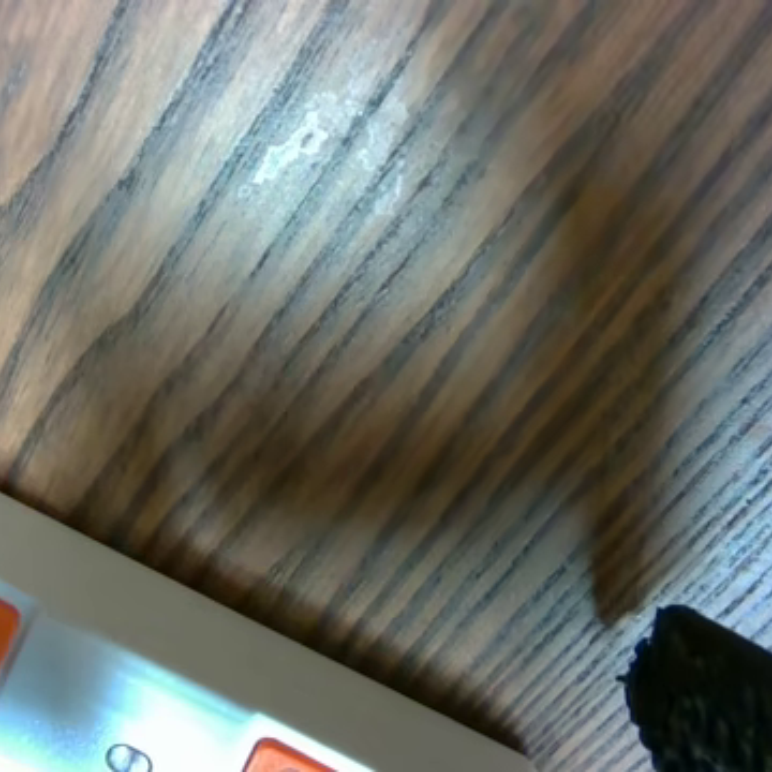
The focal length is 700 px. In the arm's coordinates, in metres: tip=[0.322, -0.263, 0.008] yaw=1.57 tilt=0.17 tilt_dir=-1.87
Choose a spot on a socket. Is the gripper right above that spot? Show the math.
Socket: pixel (125, 642)
Where the gripper would land: (328, 562)
Gap right in the image: about -0.027 m
Gap up in the image: about -0.004 m
Image right, in the arm's axes = (cos(yaw), sin(yaw)) = (cos(1.57), sin(1.57)) = (0.001, 1.000)
Image up, in the arm's axes = (-sin(yaw), cos(yaw)) = (-1.000, 0.001)
Move = gap right * image right + gap up * image up = -0.027 * (0.001, 1.000) + (-0.004) * (-1.000, 0.001) = (0.004, -0.027) m
New position = tip + move = (0.322, -0.263) + (0.004, -0.027) = (0.326, -0.290) m
Distance to move = sqrt(0.004^2 + (-0.027)^2) = 0.027 m
Lined up (within 0.02 m)? 0.027 >= 0.02, so no
